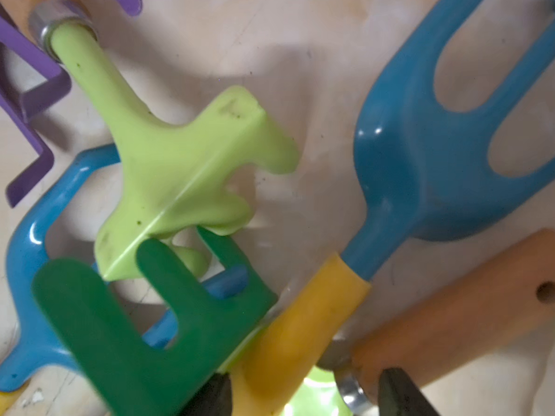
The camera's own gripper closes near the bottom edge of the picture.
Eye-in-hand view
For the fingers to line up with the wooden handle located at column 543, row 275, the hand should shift seventy-three millimetres right.
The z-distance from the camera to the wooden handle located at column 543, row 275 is ninety-six millimetres.
